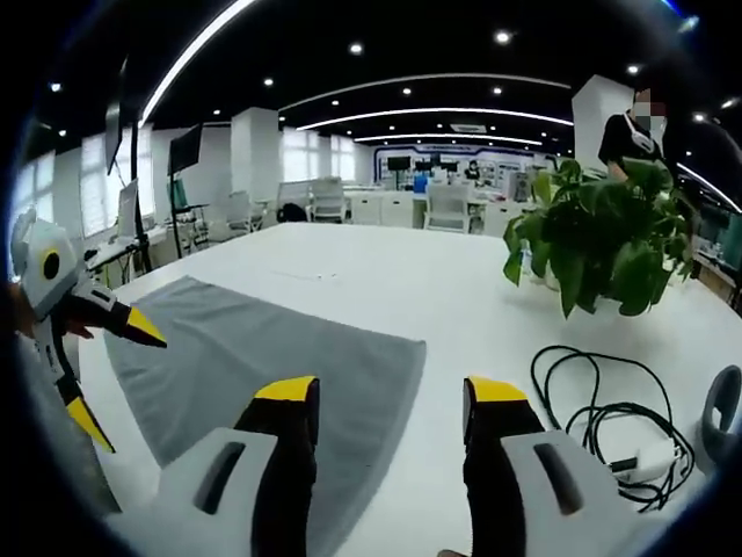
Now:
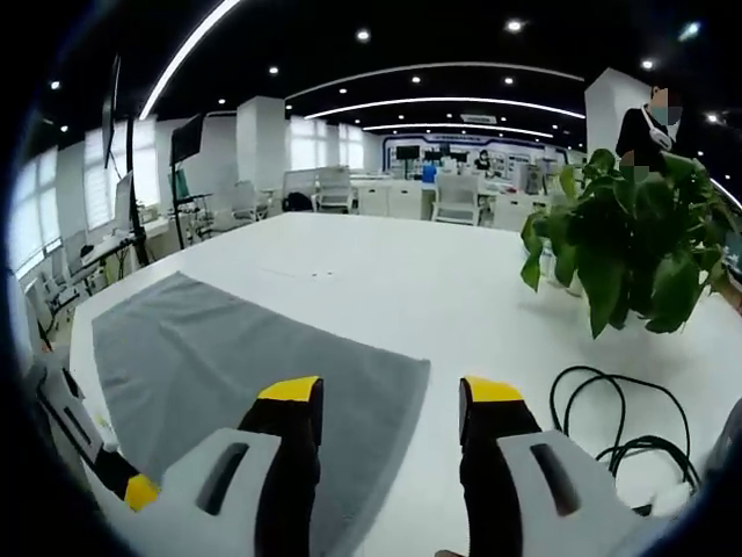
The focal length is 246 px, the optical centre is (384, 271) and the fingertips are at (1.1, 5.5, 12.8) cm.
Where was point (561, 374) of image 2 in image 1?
[540, 352]
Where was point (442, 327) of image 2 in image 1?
[435, 317]
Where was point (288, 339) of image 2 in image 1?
[299, 328]
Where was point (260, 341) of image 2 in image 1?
[276, 331]
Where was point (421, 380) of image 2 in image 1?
[419, 357]
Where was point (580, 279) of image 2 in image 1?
[552, 270]
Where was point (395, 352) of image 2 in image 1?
[394, 335]
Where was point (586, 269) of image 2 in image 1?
[558, 262]
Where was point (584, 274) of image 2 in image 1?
[556, 266]
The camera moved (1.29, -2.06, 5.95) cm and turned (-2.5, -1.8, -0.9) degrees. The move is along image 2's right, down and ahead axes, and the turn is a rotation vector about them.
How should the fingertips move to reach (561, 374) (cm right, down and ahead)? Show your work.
Same point in image 1: (540, 352)
Lens distortion: too large to triangulate
Depth by eye ~ 22.7 cm
Right of the camera ~ 22.0 cm
Down from the camera ~ 12.9 cm
Offset = (right, down, depth) - fingertips = (22.0, 12.9, 22.7) - (1.1, 5.5, 12.8) = (20.9, 7.4, 9.9) cm
Would closing now pinch that exact spot? no
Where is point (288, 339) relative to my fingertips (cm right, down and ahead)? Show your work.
Same point in image 1: (299, 328)
Lens distortion: too large to triangulate
Depth by eye ~ 31.2 cm
Right of the camera ~ -13.4 cm
Down from the camera ~ 9.5 cm
Offset = (right, down, depth) - fingertips = (-13.4, 9.5, 31.2) - (1.1, 5.5, 12.8) = (-14.5, 4.0, 18.4) cm
Would closing now pinch that exact spot? no
